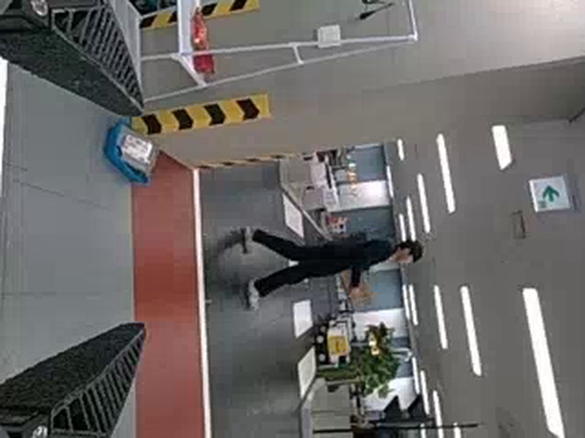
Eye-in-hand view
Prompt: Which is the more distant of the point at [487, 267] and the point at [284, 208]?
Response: The point at [284, 208] is farther.

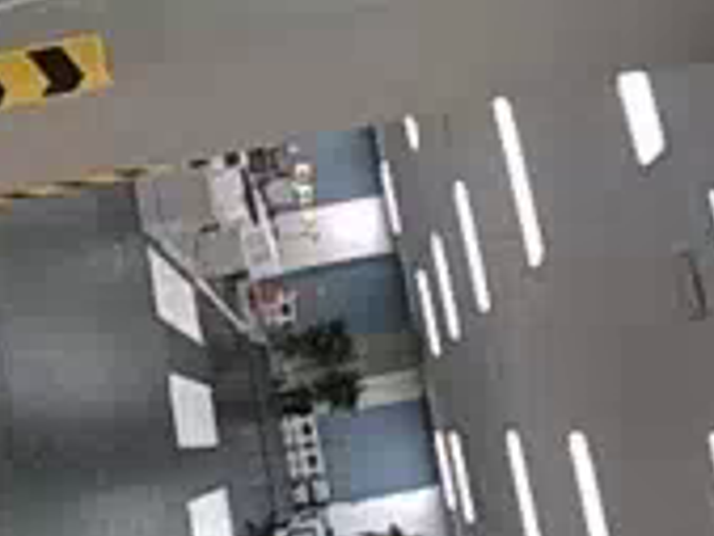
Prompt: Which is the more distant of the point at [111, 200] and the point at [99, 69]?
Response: The point at [111, 200] is farther.

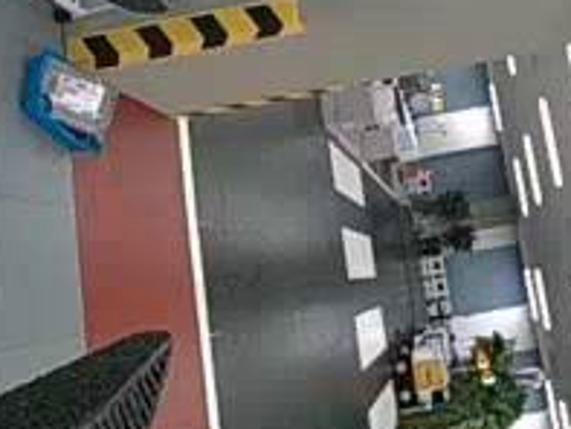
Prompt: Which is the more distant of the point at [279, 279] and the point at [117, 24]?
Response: The point at [279, 279] is farther.

